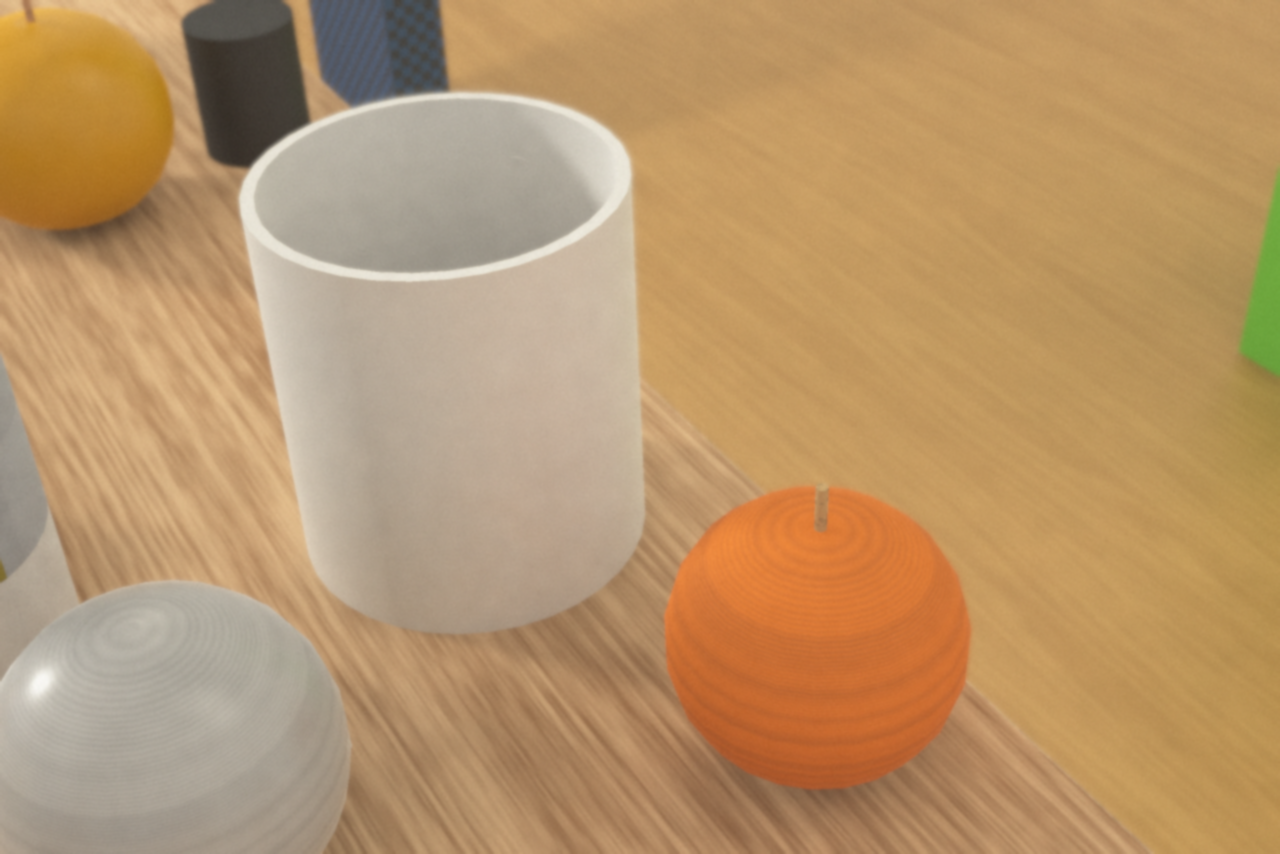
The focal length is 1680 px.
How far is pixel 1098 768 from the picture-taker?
3.974ft

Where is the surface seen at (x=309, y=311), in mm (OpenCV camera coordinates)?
(-67, -23, 341)

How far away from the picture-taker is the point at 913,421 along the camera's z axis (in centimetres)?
155.2

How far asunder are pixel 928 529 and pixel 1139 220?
59.0 cm

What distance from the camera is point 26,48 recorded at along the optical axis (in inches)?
19.71

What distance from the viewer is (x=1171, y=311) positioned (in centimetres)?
168.5

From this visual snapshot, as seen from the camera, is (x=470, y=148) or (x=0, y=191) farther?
(x=0, y=191)

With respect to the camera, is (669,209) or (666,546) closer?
(666,546)

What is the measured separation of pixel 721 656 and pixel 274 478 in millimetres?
162

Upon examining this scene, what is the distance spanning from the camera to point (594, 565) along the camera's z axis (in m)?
0.39

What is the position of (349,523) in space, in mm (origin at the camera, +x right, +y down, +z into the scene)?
(-65, 21, 374)

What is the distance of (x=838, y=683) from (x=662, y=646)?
76mm

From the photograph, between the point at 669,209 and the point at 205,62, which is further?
the point at 669,209

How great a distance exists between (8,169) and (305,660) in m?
0.26

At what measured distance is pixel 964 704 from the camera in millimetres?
362

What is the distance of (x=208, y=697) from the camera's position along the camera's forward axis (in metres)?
0.29

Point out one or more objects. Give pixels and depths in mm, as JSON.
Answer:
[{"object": "mug", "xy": [459, 376], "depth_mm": 342}]

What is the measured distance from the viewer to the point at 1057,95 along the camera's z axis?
6.828 ft
